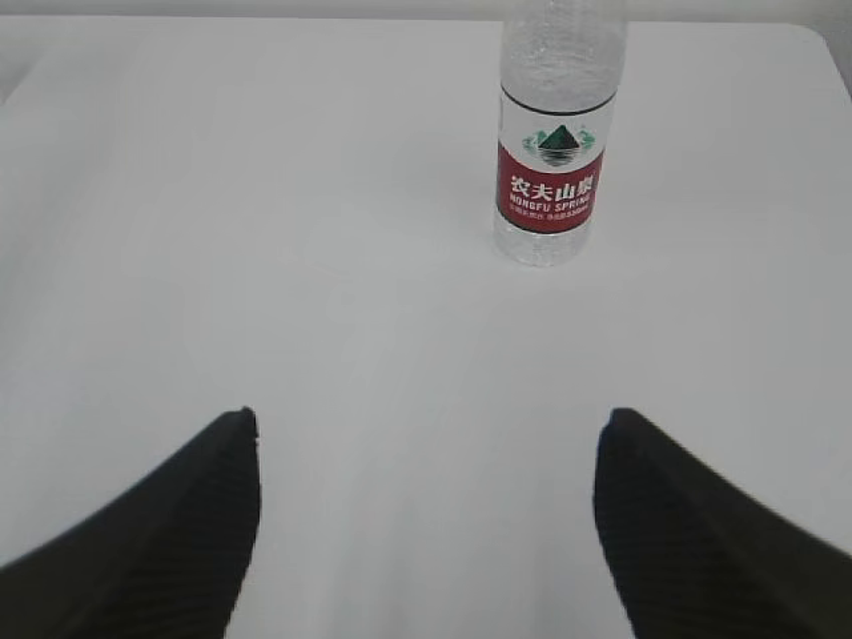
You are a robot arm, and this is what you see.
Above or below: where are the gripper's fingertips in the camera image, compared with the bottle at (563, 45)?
The gripper's fingertips appear below the bottle at (563, 45) in the camera image.
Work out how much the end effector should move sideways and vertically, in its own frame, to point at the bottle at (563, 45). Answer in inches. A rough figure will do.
Shift 3 inches right and 2 inches up.
